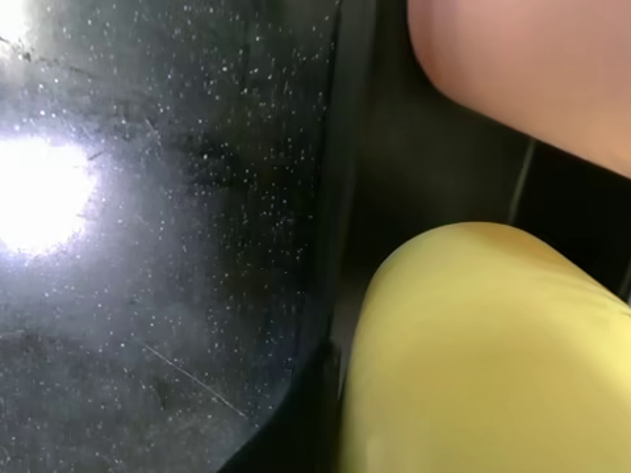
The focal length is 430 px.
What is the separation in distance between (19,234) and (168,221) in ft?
0.12

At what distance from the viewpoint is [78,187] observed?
0.11m

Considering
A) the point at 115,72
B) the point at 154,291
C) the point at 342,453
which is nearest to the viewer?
the point at 342,453

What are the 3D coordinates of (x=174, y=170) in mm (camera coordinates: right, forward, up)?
(-38, 117, 18)

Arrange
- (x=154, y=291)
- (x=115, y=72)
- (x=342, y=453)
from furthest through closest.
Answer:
(x=154, y=291), (x=115, y=72), (x=342, y=453)

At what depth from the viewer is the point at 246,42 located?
0.368ft

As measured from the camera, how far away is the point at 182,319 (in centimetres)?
13.2

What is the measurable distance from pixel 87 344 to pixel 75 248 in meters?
0.03

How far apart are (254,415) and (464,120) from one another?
12.4 cm

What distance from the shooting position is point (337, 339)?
0.15m

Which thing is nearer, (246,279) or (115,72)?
(115,72)

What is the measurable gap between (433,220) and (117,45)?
0.340 ft

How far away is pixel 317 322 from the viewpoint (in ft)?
0.48

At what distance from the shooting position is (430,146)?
5.28 inches

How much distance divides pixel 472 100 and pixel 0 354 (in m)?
0.15

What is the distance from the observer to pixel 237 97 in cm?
11.6

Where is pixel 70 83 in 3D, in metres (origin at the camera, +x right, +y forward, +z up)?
(-0.059, 0.103, 0.037)

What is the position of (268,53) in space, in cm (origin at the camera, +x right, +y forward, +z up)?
(-1.2, 11.4, 4.9)

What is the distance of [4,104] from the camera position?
101 mm

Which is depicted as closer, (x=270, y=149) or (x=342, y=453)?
(x=342, y=453)

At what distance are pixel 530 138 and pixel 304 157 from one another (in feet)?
0.26

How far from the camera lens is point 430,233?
0.14 meters
